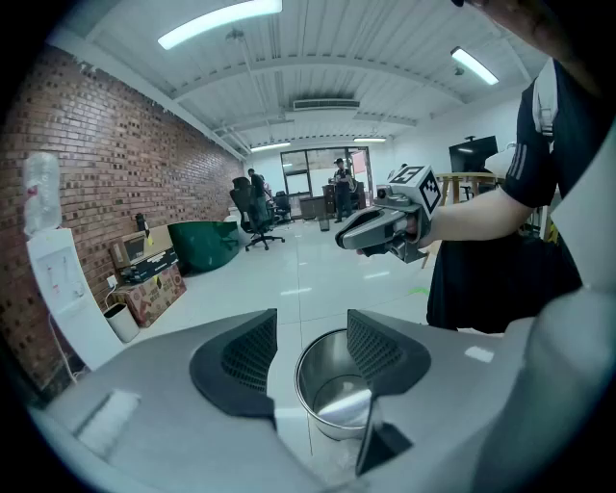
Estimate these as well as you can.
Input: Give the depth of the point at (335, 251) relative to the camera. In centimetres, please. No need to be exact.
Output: 174
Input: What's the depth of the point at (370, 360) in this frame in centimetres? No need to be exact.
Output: 7
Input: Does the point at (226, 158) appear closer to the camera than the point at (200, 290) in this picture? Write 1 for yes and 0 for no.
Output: 0
